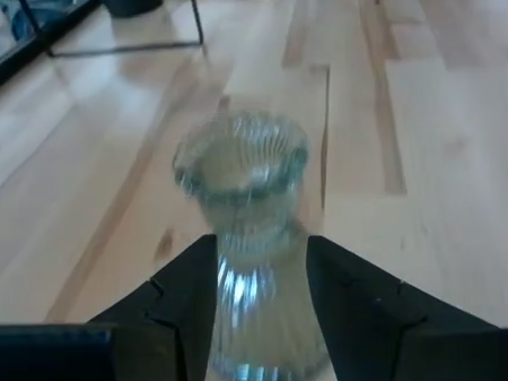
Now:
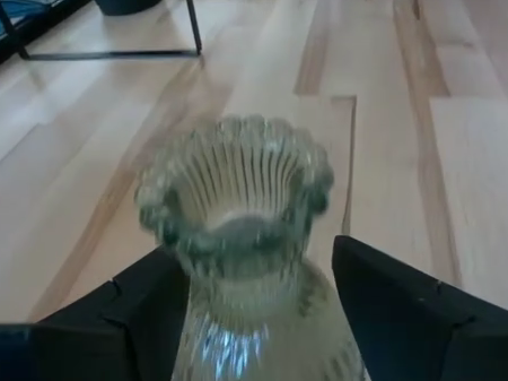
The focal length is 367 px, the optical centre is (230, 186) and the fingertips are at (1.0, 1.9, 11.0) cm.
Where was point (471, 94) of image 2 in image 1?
[416, 57]
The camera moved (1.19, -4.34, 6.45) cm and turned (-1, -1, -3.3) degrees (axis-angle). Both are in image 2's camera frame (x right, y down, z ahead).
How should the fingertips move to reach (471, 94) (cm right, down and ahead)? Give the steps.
In image 1: (416, 57)
Lens distortion: small
With the camera's turn undone = (416, 57) rotated by (1, 1, 3.3) degrees = (433, 60)
Shift in x = 433 - 471 = -38 px
Pixels from centre = 433 - 230 = 203 px
Depth = (focal length * move right - pixels from centre * move ahead) / shift = (367 * 1.19 - 203 * 6.45) / (-38) = (436.73 - 1309.35) / (-38) = -872.62 / (-38) = 23.0 cm
Right of the camera ≈ 15.3 cm
Down from the camera ≈ -5.9 cm
From the fingertips = (right, down, depth) - fingertips = (15.3, -5.9, 23.0) - (1.0, 1.9, 11.0) = (14.3, -7.8, 12.0) cm
Is that point where the fingertips would close? no
